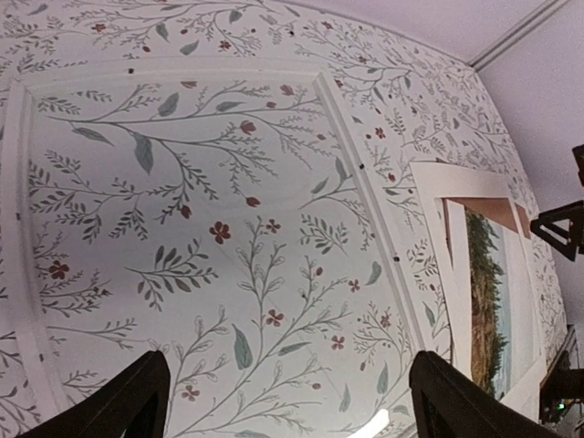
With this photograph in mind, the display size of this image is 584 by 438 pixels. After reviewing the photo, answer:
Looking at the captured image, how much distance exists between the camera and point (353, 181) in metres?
0.316

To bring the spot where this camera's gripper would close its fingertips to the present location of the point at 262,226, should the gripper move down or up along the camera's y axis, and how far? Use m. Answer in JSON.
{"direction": "up", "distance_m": 0.042}

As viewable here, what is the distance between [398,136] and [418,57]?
0.840 ft

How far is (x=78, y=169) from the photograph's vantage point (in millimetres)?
202

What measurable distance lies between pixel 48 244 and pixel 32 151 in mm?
79

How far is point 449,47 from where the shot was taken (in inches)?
23.35

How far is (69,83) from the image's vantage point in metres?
0.212

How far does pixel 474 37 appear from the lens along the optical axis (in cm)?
57.1

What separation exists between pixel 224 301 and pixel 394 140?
0.930 feet

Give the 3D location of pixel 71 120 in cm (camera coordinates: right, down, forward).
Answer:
(-18.2, -7.8, 20.9)

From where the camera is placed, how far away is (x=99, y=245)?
0.635ft

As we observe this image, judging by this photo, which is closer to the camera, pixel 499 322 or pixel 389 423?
pixel 389 423

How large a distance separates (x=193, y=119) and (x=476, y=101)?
1.982 ft

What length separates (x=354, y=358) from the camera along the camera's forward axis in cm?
25.1

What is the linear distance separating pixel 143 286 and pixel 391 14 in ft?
1.882

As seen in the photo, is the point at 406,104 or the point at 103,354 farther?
the point at 406,104

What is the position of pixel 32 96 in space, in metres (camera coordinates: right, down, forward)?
(-0.222, -0.102, 0.191)

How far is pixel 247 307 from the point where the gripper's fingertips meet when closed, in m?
0.139

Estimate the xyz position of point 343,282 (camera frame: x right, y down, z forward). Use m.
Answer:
(0.049, 0.061, 0.272)

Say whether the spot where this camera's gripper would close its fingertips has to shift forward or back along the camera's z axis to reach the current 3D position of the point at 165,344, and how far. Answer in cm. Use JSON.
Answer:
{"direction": "forward", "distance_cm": 9.9}

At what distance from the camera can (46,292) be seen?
16.6 cm

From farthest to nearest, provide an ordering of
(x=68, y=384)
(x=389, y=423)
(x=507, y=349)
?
(x=507, y=349)
(x=389, y=423)
(x=68, y=384)

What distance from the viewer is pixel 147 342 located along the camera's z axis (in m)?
0.188

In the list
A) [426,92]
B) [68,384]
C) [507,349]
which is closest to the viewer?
[68,384]

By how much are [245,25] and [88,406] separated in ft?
1.279

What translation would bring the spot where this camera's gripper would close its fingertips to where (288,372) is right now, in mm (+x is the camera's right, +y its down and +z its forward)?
(-1, 72, 129)

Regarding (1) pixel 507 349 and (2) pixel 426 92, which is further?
(2) pixel 426 92
